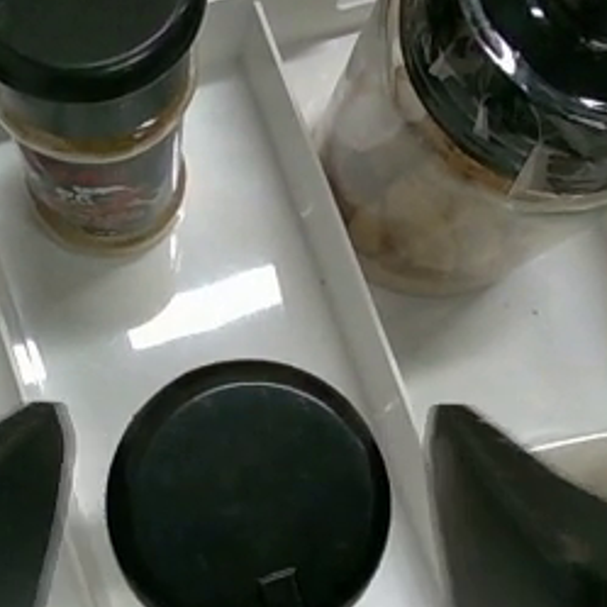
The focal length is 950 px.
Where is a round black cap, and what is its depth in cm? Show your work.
Location: (247, 479)
Edges: (114, 460), (380, 549)
Size in pixels = sqrt((380 - 114)**2 + (549 - 460)**2) = 280 px
Physical size ~ 4.0 cm
Distance from the camera = focal length * physical size / size in pixels = 950 * 4.0 / 280 = 13.6 cm
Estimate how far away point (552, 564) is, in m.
0.087
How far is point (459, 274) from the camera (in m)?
0.227
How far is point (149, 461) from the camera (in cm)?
13.4
